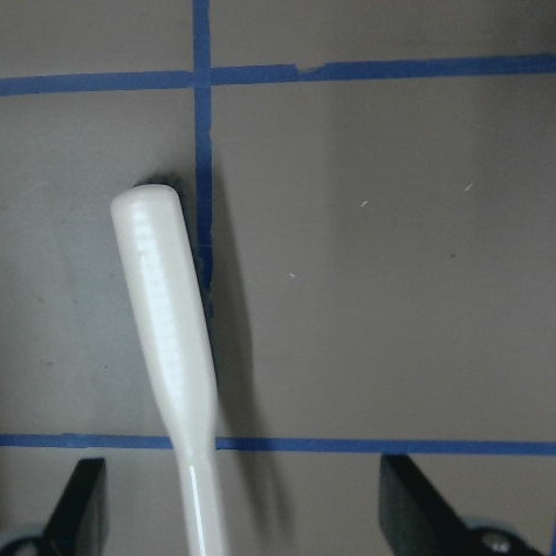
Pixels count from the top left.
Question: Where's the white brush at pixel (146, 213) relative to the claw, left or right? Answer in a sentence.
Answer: The white brush at pixel (146, 213) lies to the gripper's left.

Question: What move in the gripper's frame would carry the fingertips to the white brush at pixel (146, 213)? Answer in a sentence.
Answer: The hand-frame displacement from the fingertips to the white brush at pixel (146, 213) is 42 millimeters to the left, 80 millimeters up and 134 millimeters forward.

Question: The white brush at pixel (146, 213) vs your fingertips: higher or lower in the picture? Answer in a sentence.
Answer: The white brush at pixel (146, 213) is higher in the picture.

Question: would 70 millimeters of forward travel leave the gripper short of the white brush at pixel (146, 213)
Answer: Yes.

